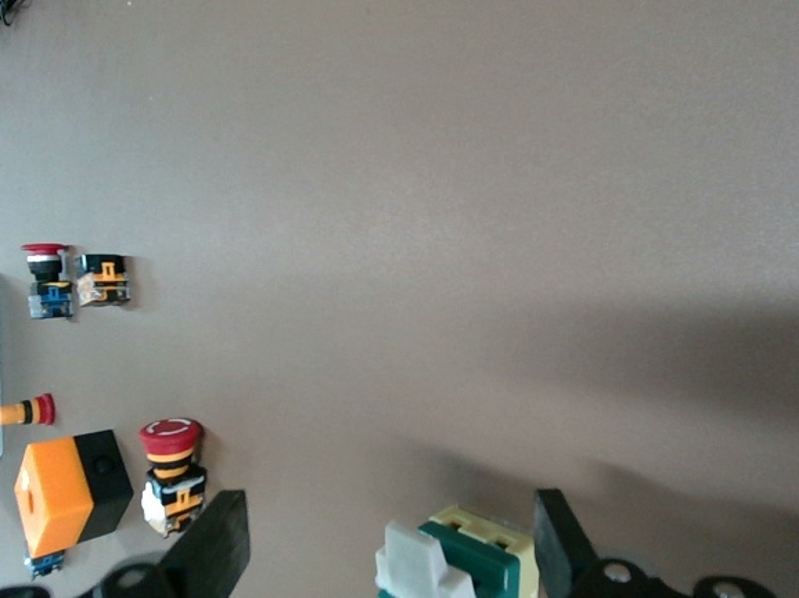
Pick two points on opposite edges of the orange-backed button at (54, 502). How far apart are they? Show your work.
Real size ≈ 9.8 cm
Edges: (41, 441), (65, 548)
Size in pixels = sqrt((65 - 41)^2 + (548 - 441)^2) = 110 px
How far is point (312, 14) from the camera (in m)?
0.284
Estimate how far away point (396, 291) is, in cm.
25.1
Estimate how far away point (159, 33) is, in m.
0.401
